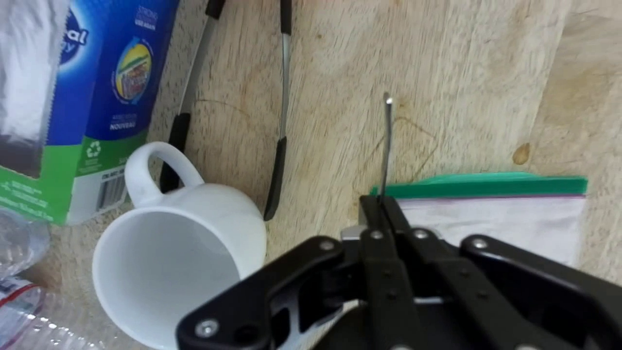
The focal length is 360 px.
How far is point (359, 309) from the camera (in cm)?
9.4
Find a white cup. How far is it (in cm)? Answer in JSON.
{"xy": [182, 246], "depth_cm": 28.6}
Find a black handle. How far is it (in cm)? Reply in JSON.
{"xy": [282, 146], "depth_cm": 28.9}
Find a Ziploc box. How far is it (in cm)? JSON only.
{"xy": [70, 188], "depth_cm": 23.9}
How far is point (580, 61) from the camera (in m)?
0.264
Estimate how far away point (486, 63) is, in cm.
27.1
